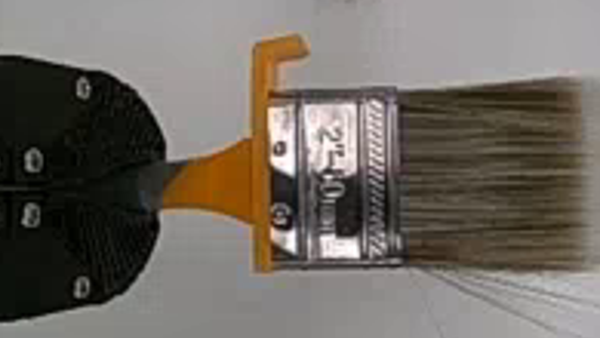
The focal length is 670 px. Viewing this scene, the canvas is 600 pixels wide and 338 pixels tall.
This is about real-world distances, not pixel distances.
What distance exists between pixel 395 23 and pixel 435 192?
0.192 metres

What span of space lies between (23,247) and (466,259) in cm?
10.6

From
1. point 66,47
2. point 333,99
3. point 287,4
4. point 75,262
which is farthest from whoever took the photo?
point 287,4

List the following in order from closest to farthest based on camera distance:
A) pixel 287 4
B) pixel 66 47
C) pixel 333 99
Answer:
pixel 333 99, pixel 66 47, pixel 287 4

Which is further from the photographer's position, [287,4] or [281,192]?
[287,4]

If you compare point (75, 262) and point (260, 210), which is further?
point (260, 210)

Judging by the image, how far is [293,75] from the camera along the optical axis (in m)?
0.337

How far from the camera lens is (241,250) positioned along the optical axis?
1.158 feet

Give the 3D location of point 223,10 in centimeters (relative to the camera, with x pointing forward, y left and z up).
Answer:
(31.9, 3.5, 7.4)

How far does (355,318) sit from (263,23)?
175mm

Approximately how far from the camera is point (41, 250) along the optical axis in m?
0.152

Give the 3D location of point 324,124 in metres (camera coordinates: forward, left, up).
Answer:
(0.179, -0.007, 0.012)

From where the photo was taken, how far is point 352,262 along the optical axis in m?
0.179

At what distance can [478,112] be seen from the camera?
17.6 cm

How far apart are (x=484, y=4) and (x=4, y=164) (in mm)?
286

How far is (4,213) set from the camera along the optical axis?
14.1 cm

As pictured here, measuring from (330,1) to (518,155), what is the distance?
0.609 feet

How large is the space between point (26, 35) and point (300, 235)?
0.591 ft

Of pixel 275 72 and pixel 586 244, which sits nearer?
pixel 586 244

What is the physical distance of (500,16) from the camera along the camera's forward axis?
0.366m

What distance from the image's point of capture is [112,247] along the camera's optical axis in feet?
0.566

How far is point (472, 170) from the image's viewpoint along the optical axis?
0.568ft

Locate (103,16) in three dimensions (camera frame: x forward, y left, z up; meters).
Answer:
(0.304, 0.085, 0.066)
